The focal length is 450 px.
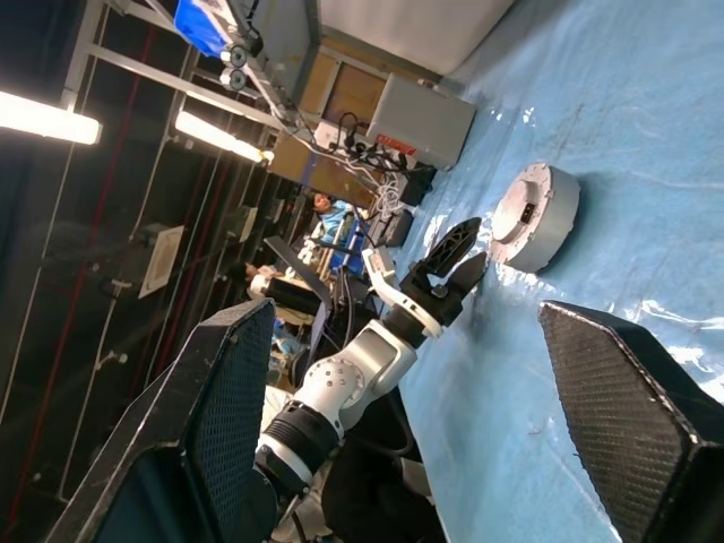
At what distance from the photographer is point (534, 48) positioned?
22.67 inches

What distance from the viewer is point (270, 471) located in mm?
351

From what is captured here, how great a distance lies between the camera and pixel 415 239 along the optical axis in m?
0.846

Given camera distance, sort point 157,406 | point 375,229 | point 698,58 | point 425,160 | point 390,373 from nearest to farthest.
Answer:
point 157,406 < point 698,58 < point 390,373 < point 425,160 < point 375,229

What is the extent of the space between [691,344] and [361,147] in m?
0.975

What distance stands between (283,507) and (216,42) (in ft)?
2.095

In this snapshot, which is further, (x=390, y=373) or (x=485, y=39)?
(x=485, y=39)

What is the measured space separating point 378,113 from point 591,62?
14.96 inches

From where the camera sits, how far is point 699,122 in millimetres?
253

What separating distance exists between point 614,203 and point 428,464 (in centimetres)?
29.2

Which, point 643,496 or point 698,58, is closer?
point 643,496

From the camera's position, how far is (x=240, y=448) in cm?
7.8

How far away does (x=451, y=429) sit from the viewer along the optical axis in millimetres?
416

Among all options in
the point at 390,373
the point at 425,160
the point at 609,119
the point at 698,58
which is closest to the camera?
the point at 698,58

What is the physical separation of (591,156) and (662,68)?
73 millimetres

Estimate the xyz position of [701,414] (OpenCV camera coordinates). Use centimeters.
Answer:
(4.7, 1.9, 6.0)

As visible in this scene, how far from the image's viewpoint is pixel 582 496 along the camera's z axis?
23.5 cm

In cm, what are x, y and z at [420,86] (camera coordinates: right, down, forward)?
(10.5, -31.4, 74.5)

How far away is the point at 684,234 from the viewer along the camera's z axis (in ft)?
0.760

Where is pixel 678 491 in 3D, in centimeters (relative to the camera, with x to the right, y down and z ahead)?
(4.4, 3.0, 6.0)

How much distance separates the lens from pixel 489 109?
68.9cm

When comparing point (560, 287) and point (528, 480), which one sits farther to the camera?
point (560, 287)
